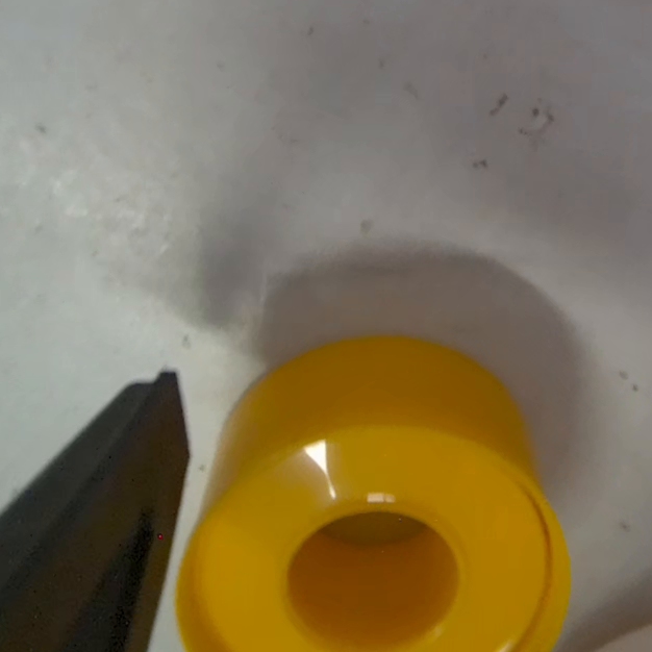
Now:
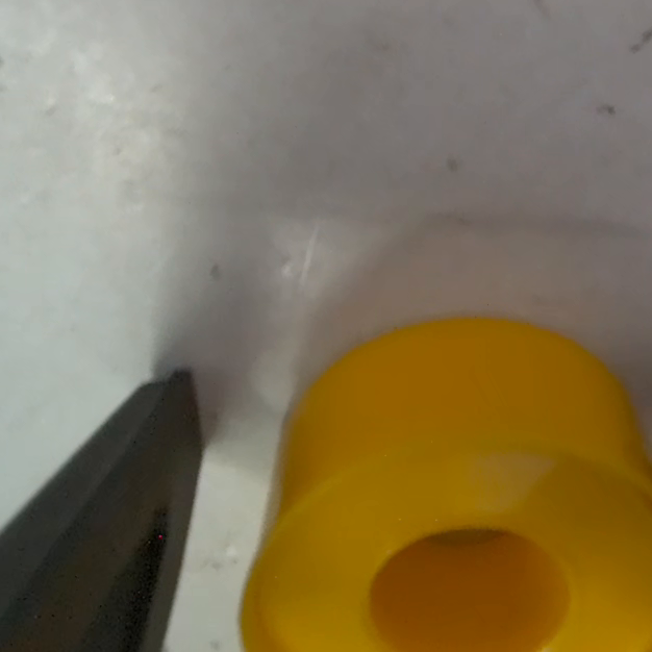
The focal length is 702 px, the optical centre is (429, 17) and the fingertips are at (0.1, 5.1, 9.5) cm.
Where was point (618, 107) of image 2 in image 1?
[489, 161]
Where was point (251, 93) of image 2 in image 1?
[196, 192]
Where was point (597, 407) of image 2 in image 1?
[483, 404]
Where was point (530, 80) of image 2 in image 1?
[414, 150]
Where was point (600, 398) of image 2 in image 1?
[487, 396]
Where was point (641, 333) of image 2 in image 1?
[544, 342]
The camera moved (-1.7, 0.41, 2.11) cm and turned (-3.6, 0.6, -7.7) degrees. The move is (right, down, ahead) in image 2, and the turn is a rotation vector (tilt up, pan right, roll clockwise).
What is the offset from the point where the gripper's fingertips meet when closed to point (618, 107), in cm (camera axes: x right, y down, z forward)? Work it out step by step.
Same point in image 1: (489, 161)
Lens distortion: small
Without the rotation = (489, 161) rotated by (3.6, -0.6, 7.7) degrees = (464, 122)
Disparity in x = 464 - 618 = -154 px
Pixels from centre = 464 - 429 = 35 px
Depth = (focal length * move right - pixels from centre * move ahead) / disparity = (702 * (-1.7) - 35 * 2.11) / (-154) = (-1193.4 - 73.85) / (-154) = -1267.25 / (-154) = 8.2 cm
Right of the camera = (x - centre x) * depth / focal length = (618 - 429) * 8.2 / 702 = 2.2 cm
Down from the camera = (y - centre y) * depth / focal length = (107 - 17) * 8.2 / 702 = 1.1 cm
Offset = (right, down, depth) - fingertips = (2.2, 1.1, 8.2) - (0.1, 5.1, 9.5) = (2.1, -4.0, -1.3) cm
If I closed now, would that point be between the fingertips? no
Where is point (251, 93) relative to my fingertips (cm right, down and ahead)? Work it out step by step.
Same point in image 1: (196, 192)
Lens distortion: small
Without the rotation = (196, 192) rotated by (3.6, -0.6, 7.7) degrees = (172, 114)
Disparity in x = 172 - 251 = -79 px
Pixels from centre = 172 - 429 = -257 px
Depth = (focal length * move right - pixels from centre * move ahead) / disparity = (702 * (-1.7) - (-257) * 2.11) / (-79) = (-1193.4 - (-542.27)) / (-79) = -651.13 / (-79) = 8.2 cm
Right of the camera = (x - centre x) * depth / focal length = (251 - 429) * 8.2 / 702 = -2.1 cm
Down from the camera = (y - centre y) * depth / focal length = (93 - 17) * 8.2 / 702 = 0.9 cm
Offset = (right, down, depth) - fingertips = (-2.1, 0.9, 8.2) - (0.1, 5.1, 9.5) = (-2.2, -4.2, -1.3) cm
If I closed now, would that point be between the fingertips? no
